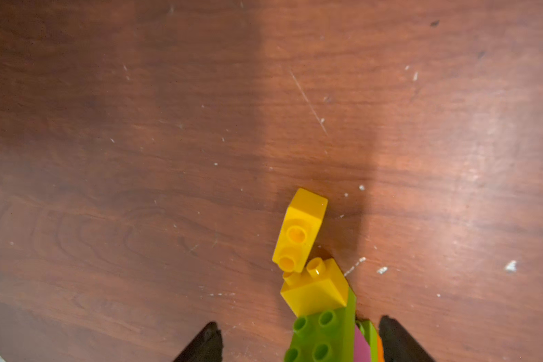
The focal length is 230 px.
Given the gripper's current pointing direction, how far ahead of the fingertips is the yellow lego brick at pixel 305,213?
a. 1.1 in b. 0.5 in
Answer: a.
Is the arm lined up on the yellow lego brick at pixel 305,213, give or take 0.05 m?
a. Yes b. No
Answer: a.
